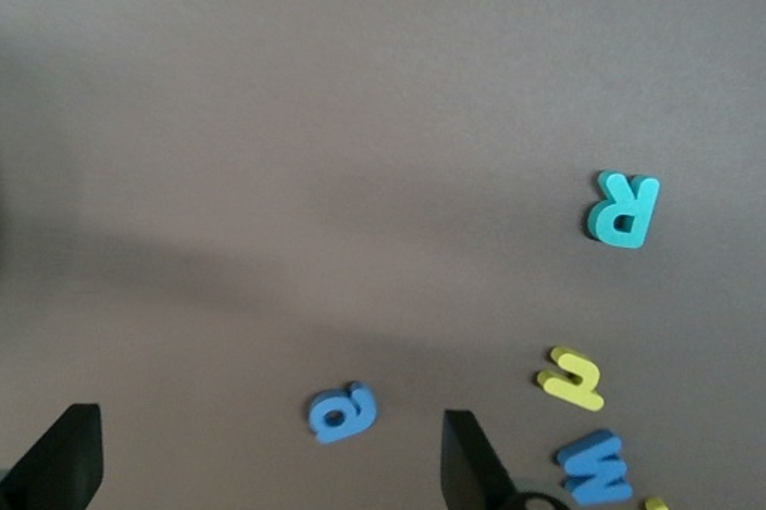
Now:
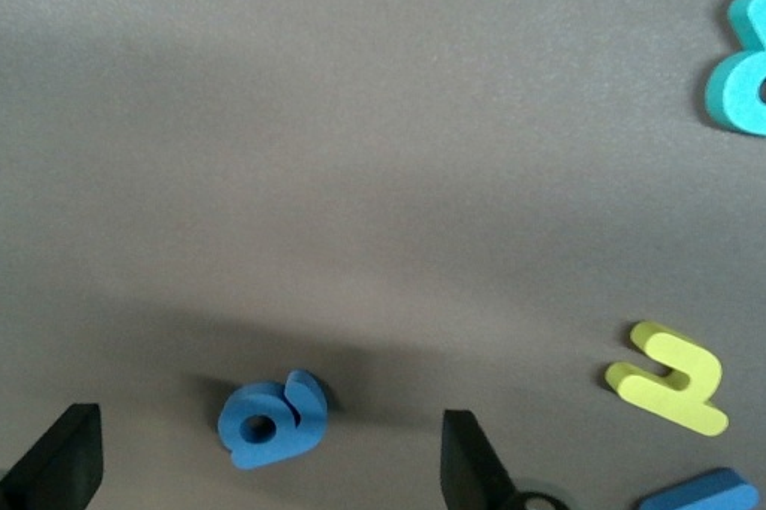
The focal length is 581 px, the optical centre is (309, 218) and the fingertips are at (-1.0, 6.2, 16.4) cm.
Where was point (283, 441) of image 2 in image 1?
[349, 425]
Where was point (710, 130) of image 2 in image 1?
[590, 241]
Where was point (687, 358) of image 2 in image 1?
[581, 367]
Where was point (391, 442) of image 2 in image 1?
[414, 423]
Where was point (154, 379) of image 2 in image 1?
[270, 390]
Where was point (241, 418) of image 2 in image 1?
[323, 412]
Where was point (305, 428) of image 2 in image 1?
[363, 417]
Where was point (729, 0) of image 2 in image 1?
[598, 173]
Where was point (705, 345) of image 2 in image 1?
[591, 359]
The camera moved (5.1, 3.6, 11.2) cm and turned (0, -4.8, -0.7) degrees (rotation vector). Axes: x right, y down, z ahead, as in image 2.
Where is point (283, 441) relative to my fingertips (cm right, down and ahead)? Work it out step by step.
Same point in image 1: (349, 425)
Lens distortion: small
Corrected for the turn = (349, 425) rotated by (0, 4.8, 0.7) degrees = (396, 428)
Parallax in x = 396 - 283 = 113 px
Pixels from centre = 396 - 309 = 87 px
Depth = (focal length · move right - pixels from centre · move ahead) / parallax = (581 · 5.1 - 87 · 11.2) / 113 = (2963.1 - 974.4) / 113 = 1988.7 / 113 = 17.6 cm
Right of the camera = (x - centre x) · depth / focal length = (283 - 309) · 17.6 / 581 = -0.8 cm
Down from the camera = (y - centre y) · depth / focal length = (441 - 218) · 17.6 / 581 = 6.8 cm
From the fingertips = (right, down, depth) - fingertips = (-0.8, 6.8, 17.6) - (-1.0, 6.2, 16.4) = (0.2, 0.6, 1.2) cm
Between the fingers? maybe
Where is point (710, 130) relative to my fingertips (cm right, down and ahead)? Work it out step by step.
Same point in image 1: (590, 241)
Lens distortion: small
Corrected for the turn = (590, 241) rotated by (0, 4.8, 0.7) degrees = (652, 246)
Parallax in y = 246 - 130 = 116 px
Pixels from centre = 246 - 218 = 28 px
Depth = (focal length · move down - pixels from centre · move ahead) / parallax = (581 · 3.6 - 28 · 11.2) / 116 = (2091.6 - 313.6) / 116 = 1778 / 116 = 15.3 cm
Right of the camera = (x - centre x) · depth / focal length = (710 - 309) · 15.3 / 581 = 10.6 cm
Down from the camera = (y - centre y) · depth / focal length = (130 - 218) · 15.3 / 581 = -2.3 cm
From the fingertips = (right, down, depth) - fingertips = (10.6, -2.3, 15.3) - (-1.0, 6.2, 16.4) = (11.6, -8.5, -1.1) cm
Between the fingers? no
